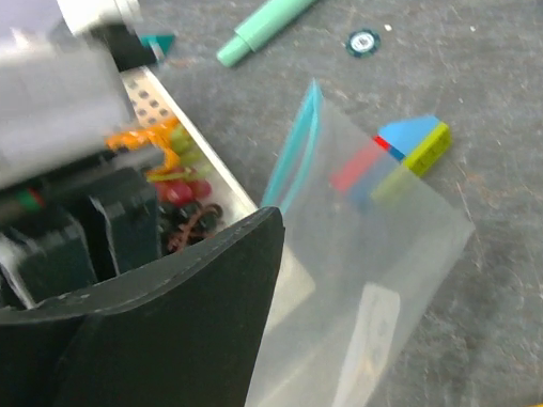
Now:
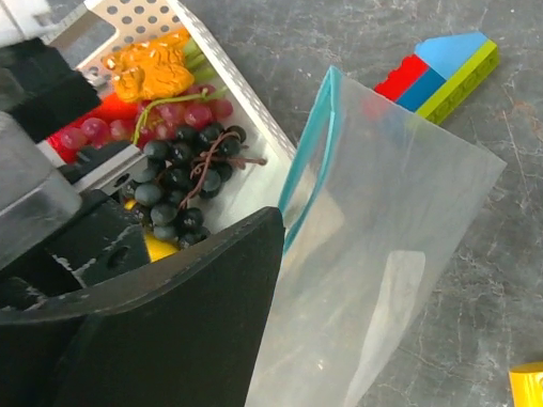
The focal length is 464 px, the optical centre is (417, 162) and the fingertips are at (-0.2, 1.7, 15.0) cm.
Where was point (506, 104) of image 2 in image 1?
[459, 177]
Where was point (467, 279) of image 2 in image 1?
[431, 336]
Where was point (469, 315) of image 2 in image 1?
[435, 372]
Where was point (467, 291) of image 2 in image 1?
[432, 347]
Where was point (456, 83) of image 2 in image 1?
[415, 159]
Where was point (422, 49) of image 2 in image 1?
[385, 132]
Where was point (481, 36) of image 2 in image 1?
[435, 119]
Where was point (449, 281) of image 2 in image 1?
[414, 339]
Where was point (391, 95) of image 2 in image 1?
[358, 171]
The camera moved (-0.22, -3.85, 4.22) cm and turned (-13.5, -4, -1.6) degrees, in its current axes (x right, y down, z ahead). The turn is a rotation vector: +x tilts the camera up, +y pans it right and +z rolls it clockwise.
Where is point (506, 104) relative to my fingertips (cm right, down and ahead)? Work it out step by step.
In image 1: (459, 177)
Lens distortion: small
Corrected for the turn = (459, 177) rotated by (13.5, 4, 1.6) degrees = (494, 68)
Disparity in y = 68 − 104 = -36 px
Pixels from centre = 68 − 162 = -94 px
Depth = (focal length × move down − pixels from centre × move ahead) / disparity = (464 × (-3.85) − (-94) × 4.22) / (-36) = (-1786.4 − (-396.68)) / (-36) = -1389.72 / (-36) = 38.6 cm
Right of the camera = (x − centre x) × depth / focal length = (506 − 417) × 38.6 / 464 = 7.4 cm
Down from the camera = (y − centre y) × depth / focal length = (104 − 162) × 38.6 / 464 = -4.8 cm
Offset = (right, down, depth) − fingertips = (7.4, -4.8, 38.6) − (-0.2, 1.7, 15.0) = (7.6, -6.5, 23.6) cm
Between the fingers? no
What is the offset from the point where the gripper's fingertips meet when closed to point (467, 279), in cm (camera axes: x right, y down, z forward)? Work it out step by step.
In image 1: (431, 336)
Lens distortion: small
Corrected for the turn = (431, 336) rotated by (13.5, 4, 1.6) degrees = (459, 221)
Disparity in y = 221 − 279 = -58 px
Pixels from centre = 221 − 162 = 59 px
Depth = (focal length × move down − pixels from centre × move ahead) / disparity = (464 × (-3.85) − 59 × 4.22) / (-58) = (-1786.4 − 248.98) / (-58) = -2035.38 / (-58) = 35.1 cm
Right of the camera = (x − centre x) × depth / focal length = (467 − 417) × 35.1 / 464 = 3.8 cm
Down from the camera = (y − centre y) × depth / focal length = (279 − 162) × 35.1 / 464 = 8.9 cm
Offset = (right, down, depth) − fingertips = (3.8, 8.9, 35.1) − (-0.2, 1.7, 15.0) = (4.0, 7.2, 20.1) cm
Between the fingers? no
